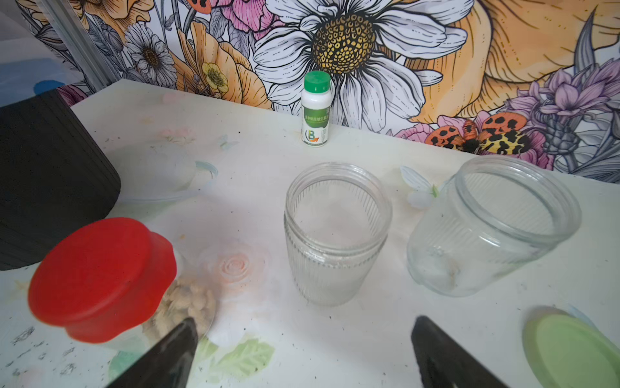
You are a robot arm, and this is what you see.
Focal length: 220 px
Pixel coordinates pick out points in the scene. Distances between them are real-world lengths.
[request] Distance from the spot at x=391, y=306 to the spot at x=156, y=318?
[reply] approx 24.2 cm
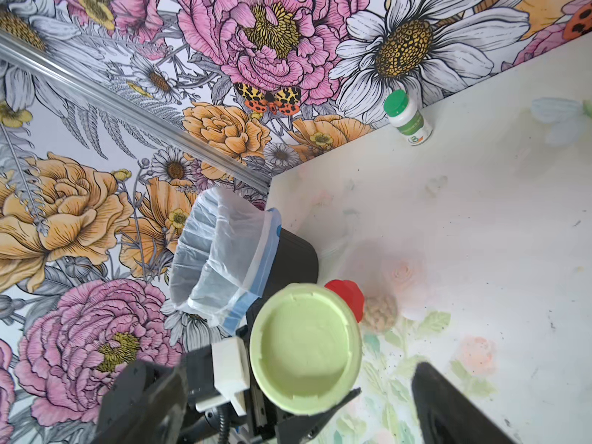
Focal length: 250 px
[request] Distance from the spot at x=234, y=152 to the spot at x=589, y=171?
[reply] approx 80.2 cm
